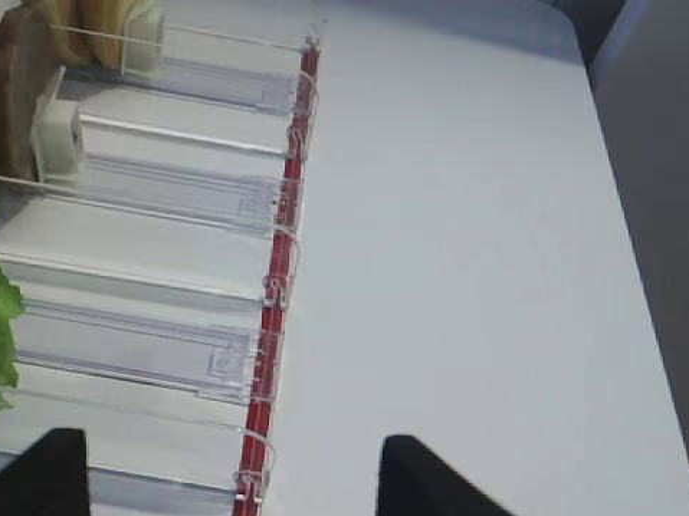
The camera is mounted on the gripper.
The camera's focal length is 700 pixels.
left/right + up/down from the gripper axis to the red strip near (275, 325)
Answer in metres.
0.018 m right, 0.063 m down
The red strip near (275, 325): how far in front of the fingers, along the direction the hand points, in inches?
~8.8 in
